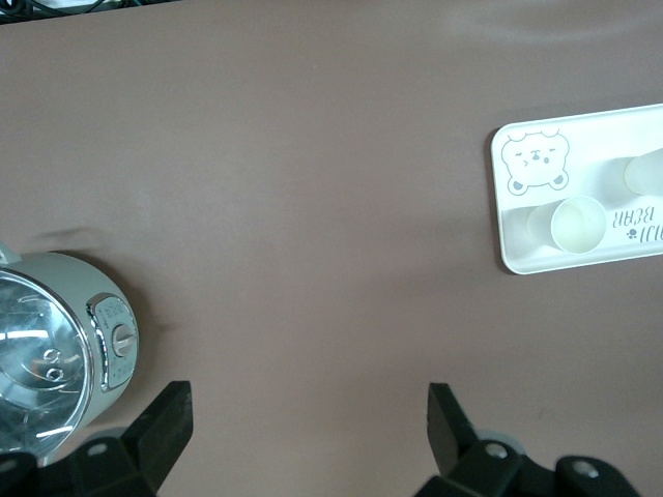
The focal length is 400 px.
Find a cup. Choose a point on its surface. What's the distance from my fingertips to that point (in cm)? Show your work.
Where the fingertips would meet: at (309, 404), depth ≈ 16.4 cm
Cup: at (572, 225), depth ≈ 52.6 cm
Forward = object depth − fingertip depth = 52.6 − 16.4 = 36.2 cm
Right of the fingertips ≈ 32.3 cm
Down from the fingertips ≈ -9.9 cm
Total distance = √(forward² + right² + down²) = √(36.2² + 32.3² + (-9.9)²) = 49.5 cm
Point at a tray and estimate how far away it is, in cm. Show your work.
Position in the image: (578, 155)
Edge pixels: (573, 116), (593, 263)
Size in the image = √((593 − 573)² + (263 − 116)²) = 148 px
Real size ≈ 22.1 cm
Depth = focal length × real size / size in the image = 400 × 22.1 / 148 = 59.7 cm
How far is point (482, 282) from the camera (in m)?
0.605
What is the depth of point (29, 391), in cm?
51.9
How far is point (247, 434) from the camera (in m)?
0.612
